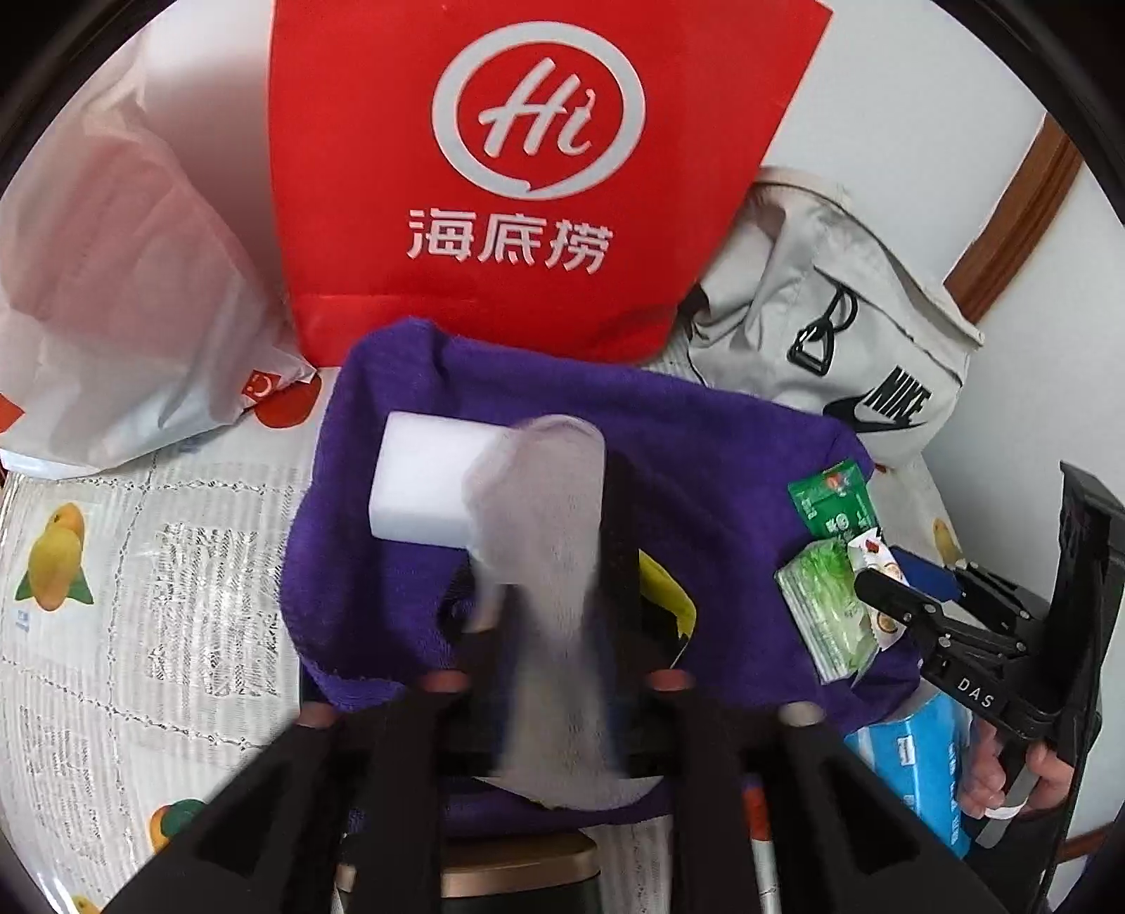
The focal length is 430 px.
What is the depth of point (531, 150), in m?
0.137
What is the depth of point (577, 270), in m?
0.198
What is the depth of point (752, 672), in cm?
19.4
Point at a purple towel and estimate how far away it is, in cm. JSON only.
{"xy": [704, 458], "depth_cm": 25.8}
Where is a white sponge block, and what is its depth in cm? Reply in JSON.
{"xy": [429, 486], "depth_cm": 16.6}
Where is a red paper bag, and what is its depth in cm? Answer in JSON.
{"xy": [535, 162], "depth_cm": 14.3}
